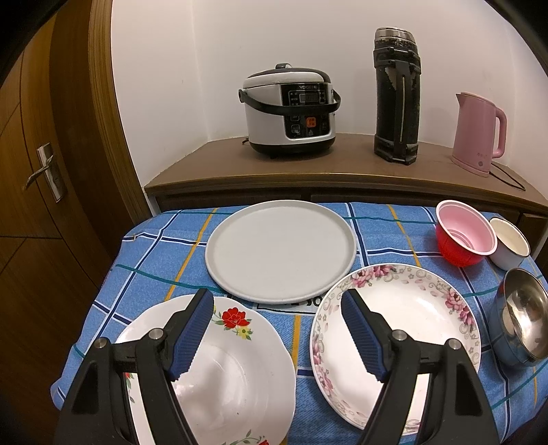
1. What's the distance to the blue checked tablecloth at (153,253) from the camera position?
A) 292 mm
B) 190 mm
A)
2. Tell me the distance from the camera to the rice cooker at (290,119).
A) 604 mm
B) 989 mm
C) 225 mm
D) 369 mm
D)
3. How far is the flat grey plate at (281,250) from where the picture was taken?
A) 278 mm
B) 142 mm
A)
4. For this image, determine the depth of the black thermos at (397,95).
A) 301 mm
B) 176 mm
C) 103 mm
A)
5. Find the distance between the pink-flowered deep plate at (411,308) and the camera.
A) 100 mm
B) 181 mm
B)
